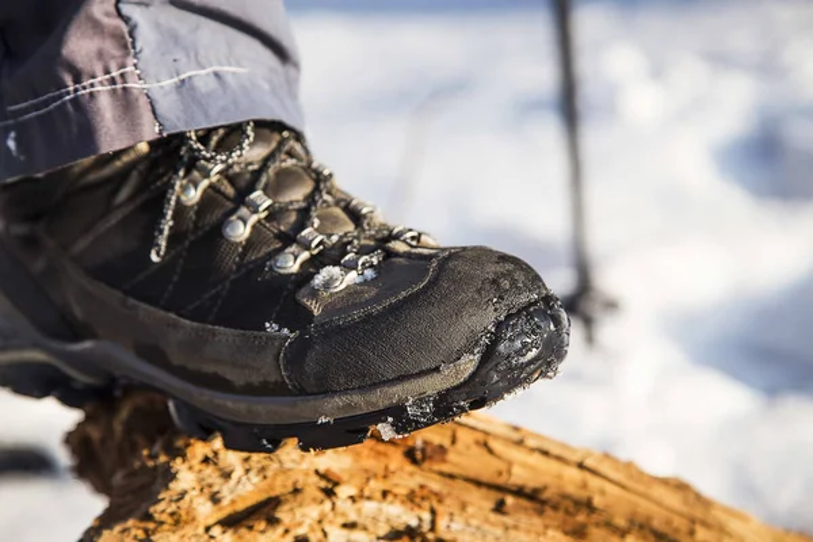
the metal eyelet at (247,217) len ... 3 centimeters.
